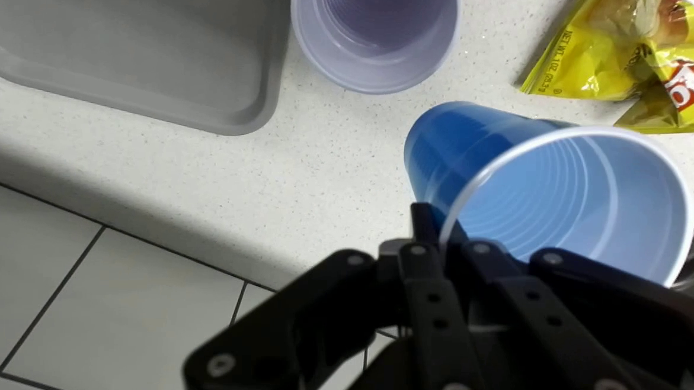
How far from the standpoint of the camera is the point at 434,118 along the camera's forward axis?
216 millimetres

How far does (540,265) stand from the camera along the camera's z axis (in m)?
0.119

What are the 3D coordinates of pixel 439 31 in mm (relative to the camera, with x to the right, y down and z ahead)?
(55, -98, 259)

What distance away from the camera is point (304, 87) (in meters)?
0.410

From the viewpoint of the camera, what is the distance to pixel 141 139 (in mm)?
481

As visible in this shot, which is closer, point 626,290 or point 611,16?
point 626,290

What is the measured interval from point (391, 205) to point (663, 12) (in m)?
0.291

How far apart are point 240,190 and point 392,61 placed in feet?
0.960

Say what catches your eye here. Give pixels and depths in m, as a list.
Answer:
- lavender cup [376,36]: 0.293 m

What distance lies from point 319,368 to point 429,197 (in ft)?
0.274

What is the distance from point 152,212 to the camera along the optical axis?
556 mm

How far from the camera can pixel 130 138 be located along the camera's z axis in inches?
18.92

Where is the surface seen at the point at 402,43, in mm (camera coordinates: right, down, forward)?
(36, -99, 282)

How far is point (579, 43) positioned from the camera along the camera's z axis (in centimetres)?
33.6

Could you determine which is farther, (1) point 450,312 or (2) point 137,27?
(2) point 137,27

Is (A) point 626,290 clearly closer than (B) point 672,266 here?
Yes

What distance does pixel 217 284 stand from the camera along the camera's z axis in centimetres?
59.8

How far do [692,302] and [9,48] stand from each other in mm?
549
